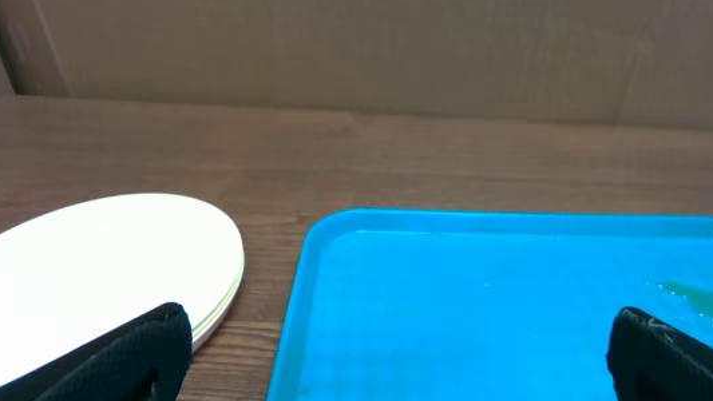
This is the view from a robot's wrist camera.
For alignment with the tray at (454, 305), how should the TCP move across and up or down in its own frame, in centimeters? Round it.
4 centimeters right; 15 centimeters down

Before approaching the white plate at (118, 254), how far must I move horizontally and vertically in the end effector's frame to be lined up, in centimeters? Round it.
22 centimeters left; 13 centimeters down

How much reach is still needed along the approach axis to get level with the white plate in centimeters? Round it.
approximately 20 centimeters

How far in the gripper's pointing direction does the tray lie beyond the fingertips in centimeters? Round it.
approximately 17 centimeters

